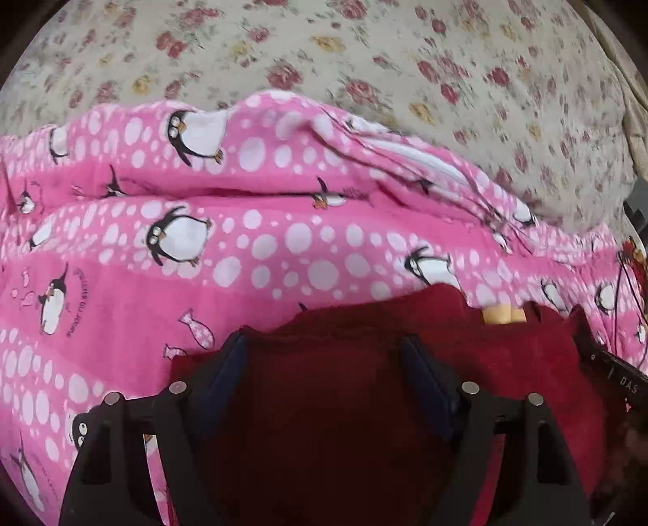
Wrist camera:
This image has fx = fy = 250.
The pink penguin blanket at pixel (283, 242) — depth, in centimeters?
16.7
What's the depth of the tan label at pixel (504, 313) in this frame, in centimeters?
15.1
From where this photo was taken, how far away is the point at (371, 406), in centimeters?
9.6
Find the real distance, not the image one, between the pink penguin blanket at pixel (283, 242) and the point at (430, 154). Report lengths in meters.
0.126
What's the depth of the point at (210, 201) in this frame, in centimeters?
16.8
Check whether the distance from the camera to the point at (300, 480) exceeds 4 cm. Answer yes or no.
Yes.
